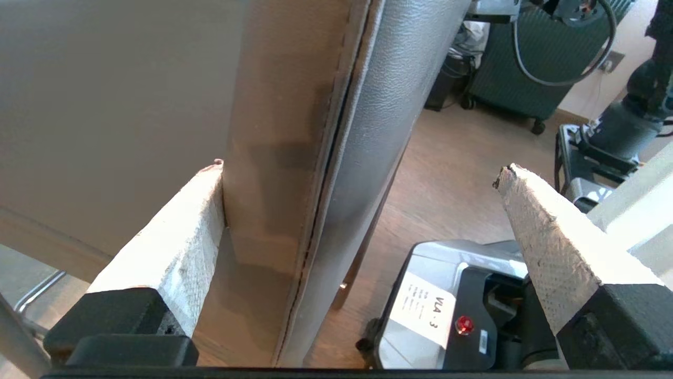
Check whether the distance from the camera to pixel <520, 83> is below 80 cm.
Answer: No.
